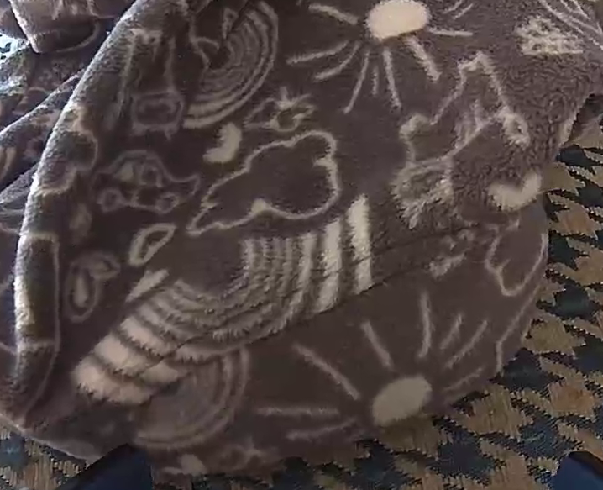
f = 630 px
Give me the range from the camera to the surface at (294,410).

0.146 meters

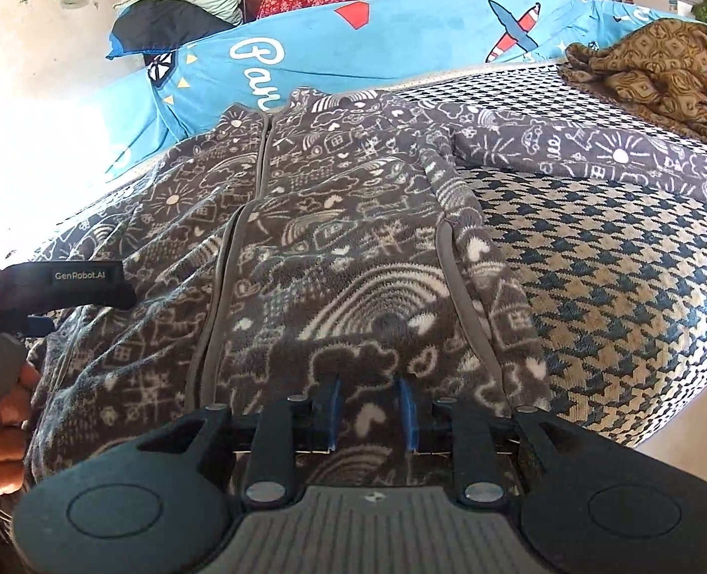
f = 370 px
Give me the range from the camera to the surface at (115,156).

0.506 meters

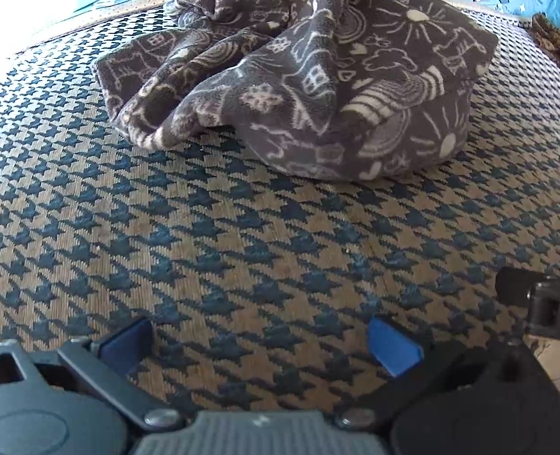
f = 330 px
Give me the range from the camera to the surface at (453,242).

0.178 meters

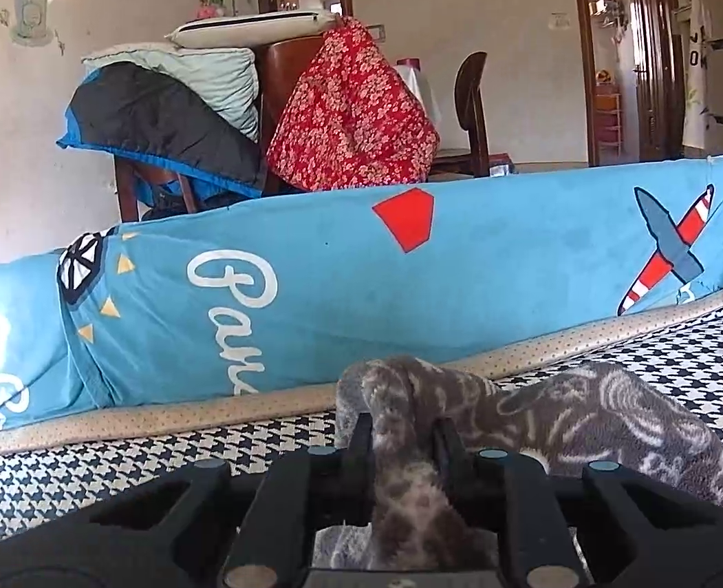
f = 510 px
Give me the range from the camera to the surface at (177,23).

1.876 meters

